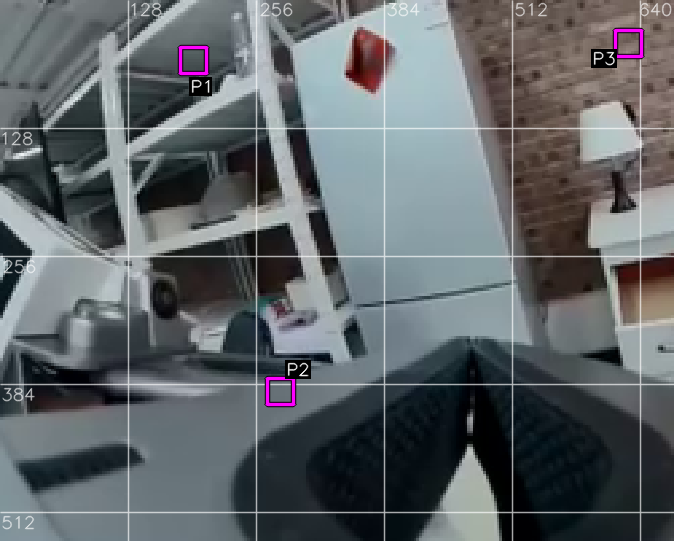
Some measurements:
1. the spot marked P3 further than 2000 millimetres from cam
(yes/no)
No
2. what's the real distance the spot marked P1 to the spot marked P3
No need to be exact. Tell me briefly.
Looks like 2100 millimetres.
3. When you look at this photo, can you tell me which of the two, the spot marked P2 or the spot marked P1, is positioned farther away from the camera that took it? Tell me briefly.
The spot marked P1, by depth.
